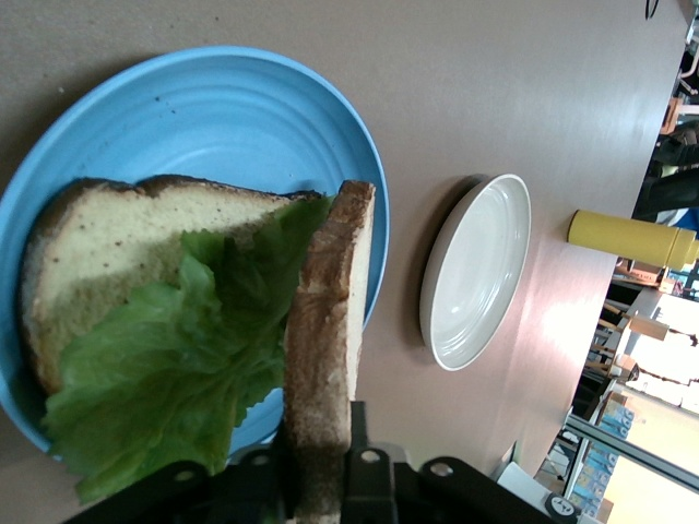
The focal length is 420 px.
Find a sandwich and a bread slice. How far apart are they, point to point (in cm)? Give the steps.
Sandwich: at (180, 297), depth ≈ 16.6 cm
Bread slice: at (105, 239), depth ≈ 15.3 cm
Difference in the image plane ≈ 3.1 cm
Depth difference = 16.6 - 15.3 = 1.3 cm
Straight-line distance = √(difference in the image plane² + depth difference²) = √(3.1² + 1.3²) = 3.4 cm
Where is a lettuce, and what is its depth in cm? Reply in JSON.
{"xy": [166, 376], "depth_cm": 16.6}
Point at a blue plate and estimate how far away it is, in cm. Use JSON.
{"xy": [244, 117], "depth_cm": 19.5}
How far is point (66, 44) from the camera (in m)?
0.145
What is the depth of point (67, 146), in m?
0.136
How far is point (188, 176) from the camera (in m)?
0.180
